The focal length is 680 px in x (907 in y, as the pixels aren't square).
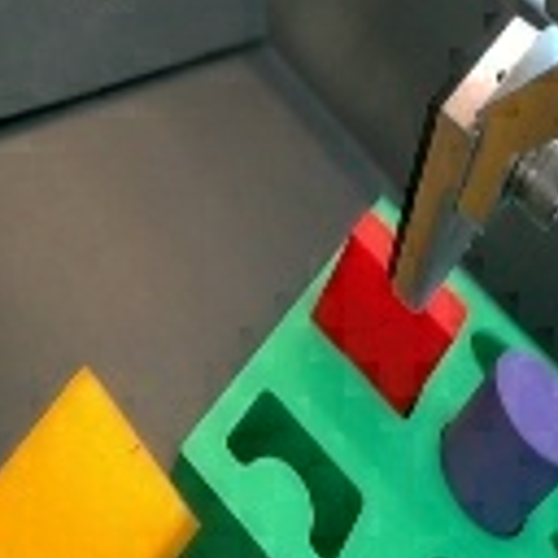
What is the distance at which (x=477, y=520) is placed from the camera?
0.350m

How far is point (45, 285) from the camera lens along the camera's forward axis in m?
0.375

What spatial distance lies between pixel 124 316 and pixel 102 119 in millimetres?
133

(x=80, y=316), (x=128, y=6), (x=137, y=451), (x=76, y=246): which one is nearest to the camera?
(x=137, y=451)

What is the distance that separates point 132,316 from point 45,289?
0.050 m

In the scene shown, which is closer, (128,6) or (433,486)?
(433,486)

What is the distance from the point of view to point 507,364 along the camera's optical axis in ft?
1.127

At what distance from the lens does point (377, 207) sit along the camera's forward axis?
411mm

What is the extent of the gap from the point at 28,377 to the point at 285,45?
0.357m

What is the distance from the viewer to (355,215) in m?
0.535

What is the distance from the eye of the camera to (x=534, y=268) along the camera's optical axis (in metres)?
0.532

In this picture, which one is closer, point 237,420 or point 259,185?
point 237,420

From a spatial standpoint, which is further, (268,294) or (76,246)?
(268,294)

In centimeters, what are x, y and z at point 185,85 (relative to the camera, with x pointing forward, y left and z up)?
(53.1, 7.5, 11.6)

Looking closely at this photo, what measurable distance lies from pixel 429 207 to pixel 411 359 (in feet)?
0.817

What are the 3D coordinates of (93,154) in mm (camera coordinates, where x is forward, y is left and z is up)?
(445, 124, 62)

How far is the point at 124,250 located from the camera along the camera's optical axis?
41.3cm

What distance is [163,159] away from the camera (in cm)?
47.4

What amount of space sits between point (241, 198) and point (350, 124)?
145 mm

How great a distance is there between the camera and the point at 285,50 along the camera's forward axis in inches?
23.98

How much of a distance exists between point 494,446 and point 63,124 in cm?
30.6

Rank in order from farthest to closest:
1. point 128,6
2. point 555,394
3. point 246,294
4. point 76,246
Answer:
point 128,6, point 246,294, point 76,246, point 555,394

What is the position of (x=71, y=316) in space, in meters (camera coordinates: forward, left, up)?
(0.372, 0.115, -0.015)
